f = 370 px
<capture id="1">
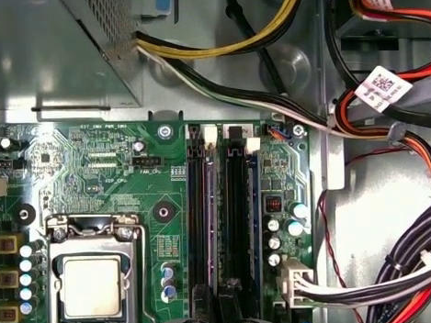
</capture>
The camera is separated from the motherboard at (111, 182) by 195 mm.
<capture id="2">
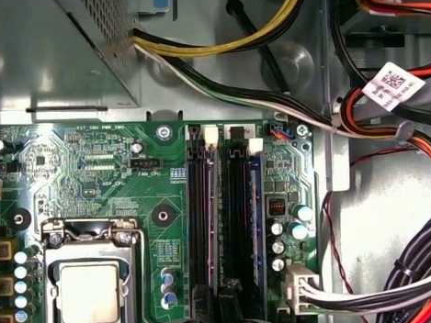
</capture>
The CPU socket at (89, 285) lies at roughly 180 mm from the camera.
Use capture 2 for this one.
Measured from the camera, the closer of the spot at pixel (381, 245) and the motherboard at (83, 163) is the motherboard at (83, 163).
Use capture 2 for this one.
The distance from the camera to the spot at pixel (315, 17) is 209 mm.
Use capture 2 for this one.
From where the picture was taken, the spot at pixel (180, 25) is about 204 mm away.
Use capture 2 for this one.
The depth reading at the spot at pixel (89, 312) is 180 mm.
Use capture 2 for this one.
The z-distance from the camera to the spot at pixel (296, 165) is 196 mm.
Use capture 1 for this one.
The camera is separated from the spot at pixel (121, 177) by 195 mm.
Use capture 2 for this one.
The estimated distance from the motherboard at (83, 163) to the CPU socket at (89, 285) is 62 mm.
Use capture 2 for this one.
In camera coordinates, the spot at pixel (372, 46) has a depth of 207 mm.
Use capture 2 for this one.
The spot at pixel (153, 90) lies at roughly 201 mm from the camera.
